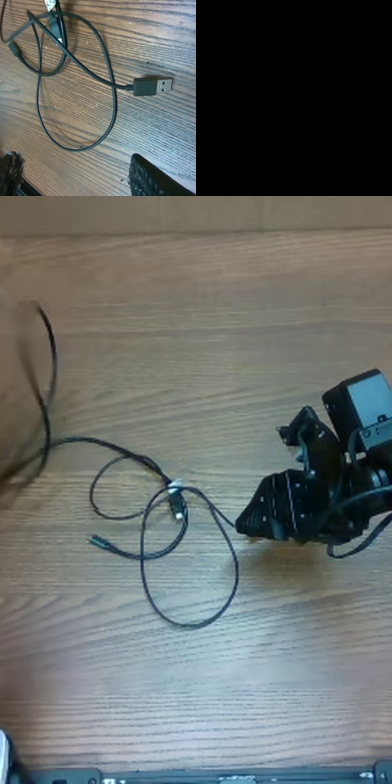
Input: Q: how far are the fingertips from the USB plug at pixel 153,86?
Options: 4 in | 7 in
Output: 4 in
